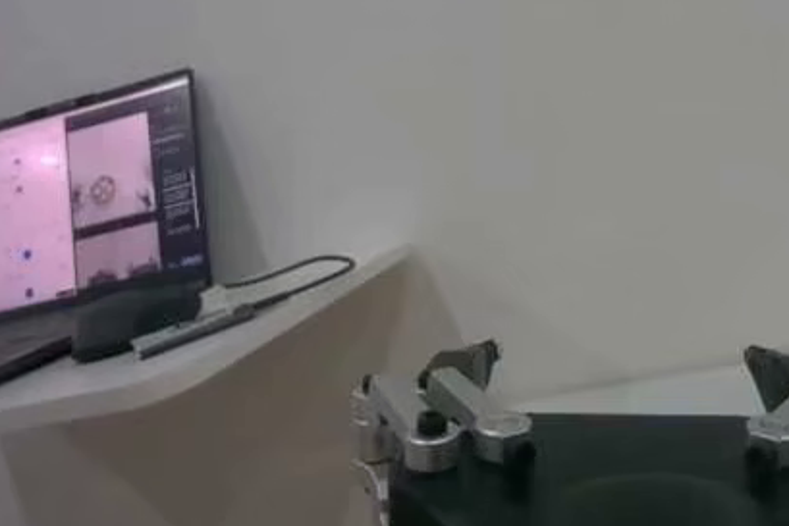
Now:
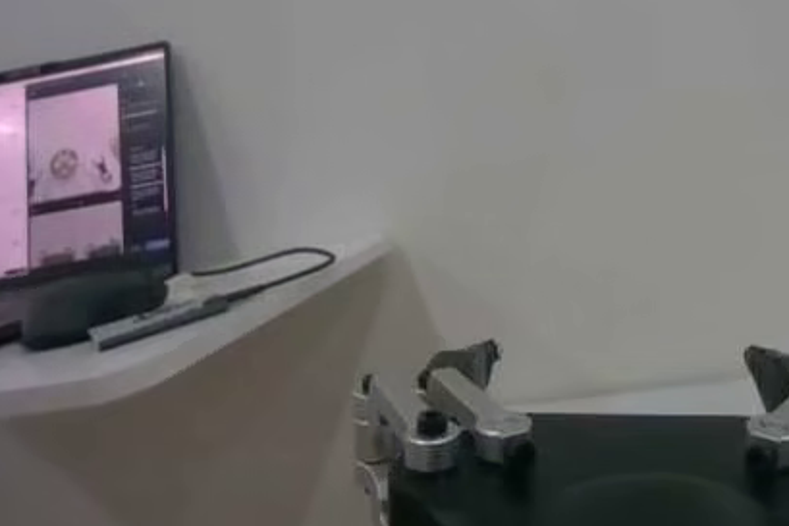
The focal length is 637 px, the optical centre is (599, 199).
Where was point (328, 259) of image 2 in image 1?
[348, 265]
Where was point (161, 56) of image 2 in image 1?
[185, 83]
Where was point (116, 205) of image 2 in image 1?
[152, 225]
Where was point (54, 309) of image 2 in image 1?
[99, 323]
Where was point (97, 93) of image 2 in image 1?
[129, 121]
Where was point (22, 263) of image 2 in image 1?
[70, 284]
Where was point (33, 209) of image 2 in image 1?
[77, 233]
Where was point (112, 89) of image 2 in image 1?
[142, 117]
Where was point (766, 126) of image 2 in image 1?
[766, 112]
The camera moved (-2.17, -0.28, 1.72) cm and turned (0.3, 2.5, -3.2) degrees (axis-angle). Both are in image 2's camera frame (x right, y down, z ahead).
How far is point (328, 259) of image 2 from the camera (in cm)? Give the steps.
Match in image 1: (348, 265)
Lens distortion: small
Corrected for the turn = (348, 265) rotated by (-0.3, -2.5, 3.2) degrees = (312, 254)
Disparity in x = 312 - 328 = -16 px
Pixels from centre = 312 - 599 = -287 px
Depth = (focal length * move right - pixels from centre * move ahead) / disparity = (637 * (-2.17) - (-287) * 1.72) / (-16) = (-1382.29 - (-493.64)) / (-16) = -888.65 / (-16) = 55.5 cm
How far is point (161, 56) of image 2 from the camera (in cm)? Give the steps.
Match in image 1: (185, 83)
Lens distortion: small
Corrected for the turn = (185, 83) rotated by (-0.3, -2.5, 3.2) degrees = (152, 59)
Disparity in x = 152 - 161 = -9 px, too small to triangulate
Estimated depth ~ 68.7 cm
